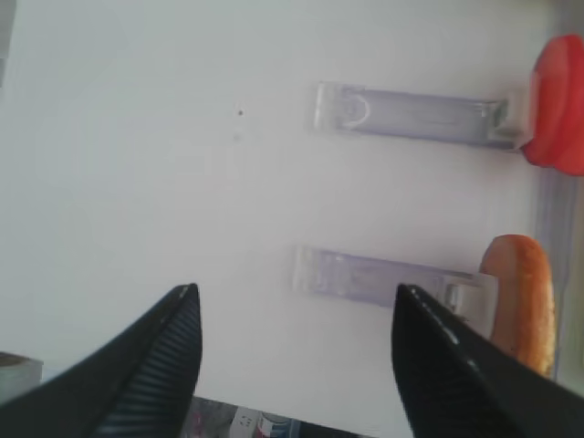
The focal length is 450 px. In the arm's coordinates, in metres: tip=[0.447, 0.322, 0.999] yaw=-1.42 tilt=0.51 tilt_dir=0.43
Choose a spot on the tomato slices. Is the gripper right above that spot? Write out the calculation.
Tomato slices: at (557, 101)
Going straight down, the gripper lands at: (337, 268)
Offset right in the picture ≈ 0.135 m
Offset up in the picture ≈ 0.101 m
Picture right, in the arm's axes = (cos(yaw), sin(yaw)) = (cos(-1.42), sin(-1.42)) = (0.150, -0.989)
Picture up, in the arm's axes = (-sin(yaw), cos(yaw)) = (0.989, 0.150)
Move = offset right * picture right + offset up * picture up = 0.135 * (0.150, -0.989) + 0.101 * (0.989, 0.150) = (0.120, -0.118) m
New position = tip + move = (0.447, 0.322) + (0.120, -0.118) = (0.567, 0.204) m
Length of the move = sqrt(0.120^2 + (-0.118)^2) = 0.168 m
Lined up (within 0.02 m)? 0.168 >= 0.02, so no
